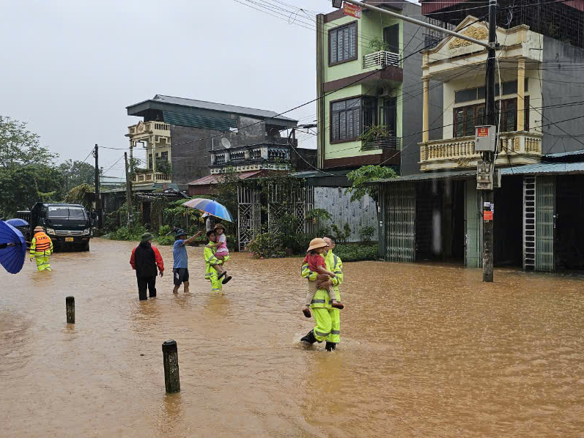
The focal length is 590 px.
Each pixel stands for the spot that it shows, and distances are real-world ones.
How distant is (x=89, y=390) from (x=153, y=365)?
99cm

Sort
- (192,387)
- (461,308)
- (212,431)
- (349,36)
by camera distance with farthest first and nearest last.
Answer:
(349,36), (461,308), (192,387), (212,431)

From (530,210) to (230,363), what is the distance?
11.9m

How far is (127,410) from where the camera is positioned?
18.2 ft

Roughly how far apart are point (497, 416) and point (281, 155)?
24.4 m

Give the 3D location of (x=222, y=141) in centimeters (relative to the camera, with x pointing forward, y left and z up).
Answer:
(3767, 435, 487)

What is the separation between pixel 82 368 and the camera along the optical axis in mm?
7111

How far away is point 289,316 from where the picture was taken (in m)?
10.2

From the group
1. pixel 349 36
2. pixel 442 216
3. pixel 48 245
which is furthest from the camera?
pixel 349 36

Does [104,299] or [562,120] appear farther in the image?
[562,120]

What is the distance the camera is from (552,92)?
18.6m

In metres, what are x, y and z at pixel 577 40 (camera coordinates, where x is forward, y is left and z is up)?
(20.94, -10.37, 6.47)

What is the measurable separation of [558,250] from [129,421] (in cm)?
1460

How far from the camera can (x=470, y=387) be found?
6.06 meters

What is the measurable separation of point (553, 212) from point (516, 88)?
557cm

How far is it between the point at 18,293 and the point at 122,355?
280 inches

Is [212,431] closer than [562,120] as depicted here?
Yes

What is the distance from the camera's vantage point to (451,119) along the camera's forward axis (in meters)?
21.2

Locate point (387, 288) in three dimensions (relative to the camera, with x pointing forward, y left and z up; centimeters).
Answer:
(1365, -222, -162)

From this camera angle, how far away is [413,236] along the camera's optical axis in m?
19.5

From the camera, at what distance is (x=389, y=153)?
23667 millimetres

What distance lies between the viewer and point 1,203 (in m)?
43.7

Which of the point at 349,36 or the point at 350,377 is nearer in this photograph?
the point at 350,377
